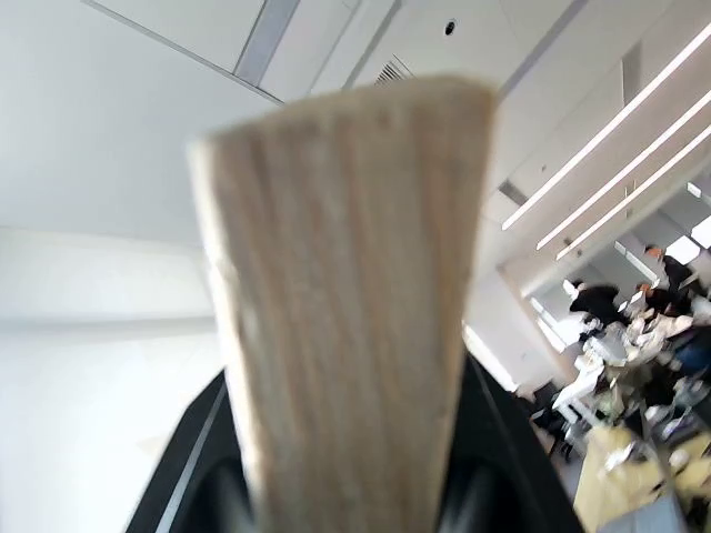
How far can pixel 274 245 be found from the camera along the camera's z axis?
2.10 inches

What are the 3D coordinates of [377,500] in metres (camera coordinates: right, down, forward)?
(0.004, 0.040, 0.063)

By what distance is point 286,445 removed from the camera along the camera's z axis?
60 mm

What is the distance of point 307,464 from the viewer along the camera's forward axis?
6.1 cm

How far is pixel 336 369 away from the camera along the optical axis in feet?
0.189

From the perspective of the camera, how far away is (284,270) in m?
0.054

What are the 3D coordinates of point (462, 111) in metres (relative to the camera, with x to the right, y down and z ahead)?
(0.016, -0.026, 0.051)

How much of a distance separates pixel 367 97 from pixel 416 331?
0.123ft

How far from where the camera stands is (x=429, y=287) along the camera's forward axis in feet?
0.182

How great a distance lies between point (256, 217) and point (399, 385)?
0.121 feet

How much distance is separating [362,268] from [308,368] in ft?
0.064

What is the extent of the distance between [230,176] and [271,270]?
0.051ft

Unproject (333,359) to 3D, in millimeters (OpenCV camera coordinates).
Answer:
(-4, 12, 57)

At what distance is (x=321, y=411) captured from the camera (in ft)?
0.193

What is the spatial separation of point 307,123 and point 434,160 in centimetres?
2.0

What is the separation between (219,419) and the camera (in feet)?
0.215

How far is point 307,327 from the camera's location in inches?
2.20
